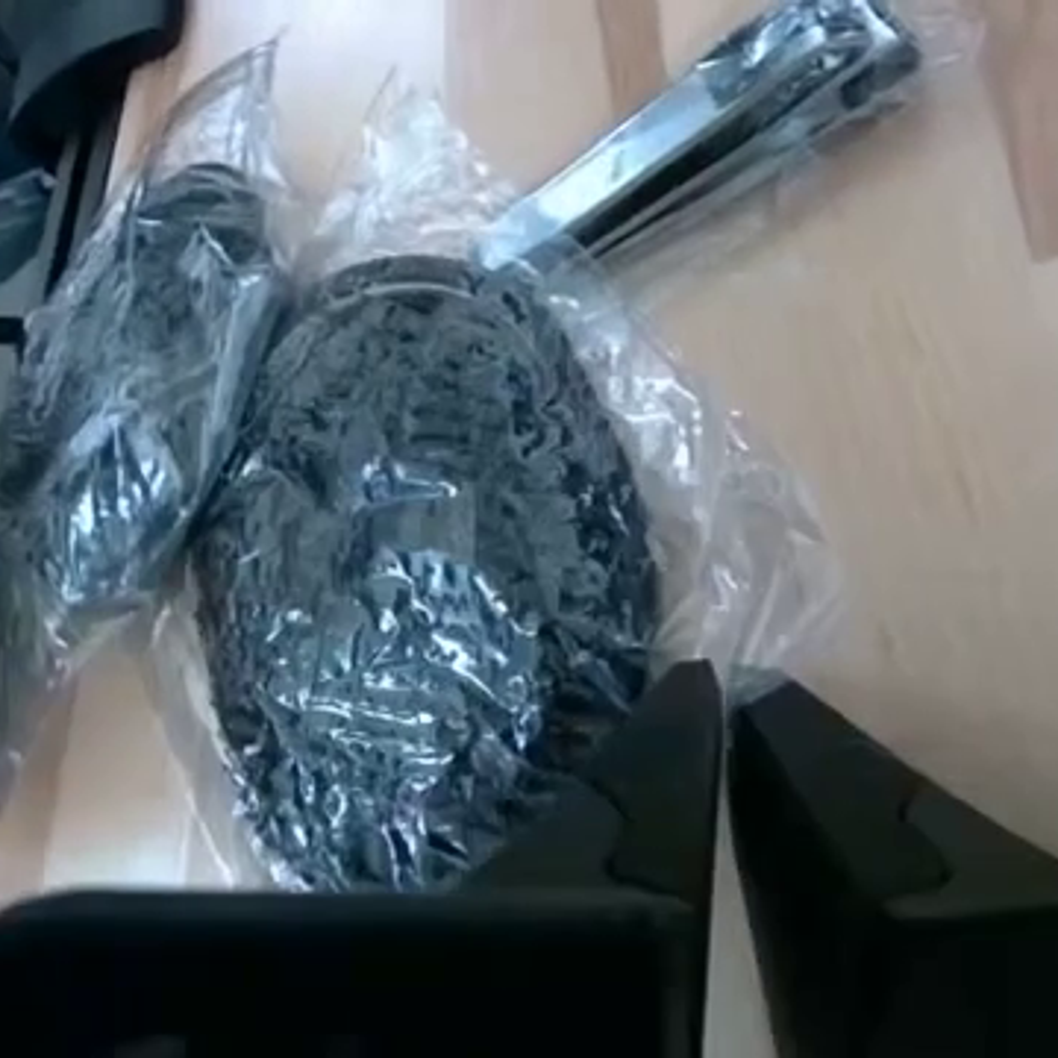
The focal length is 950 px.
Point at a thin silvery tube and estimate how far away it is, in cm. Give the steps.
Pixel: (692, 124)
Edge pixels: (665, 88), (722, 188)
Size in the image = √((722 − 665)² + (188 − 88)²) = 115 px
True size ≈ 1.6 cm
Depth = focal length × true size / size in the image = 950 × 1.6 / 115 = 13.2 cm
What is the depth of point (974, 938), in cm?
4.7
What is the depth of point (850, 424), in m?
0.107
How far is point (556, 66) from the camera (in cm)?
15.3
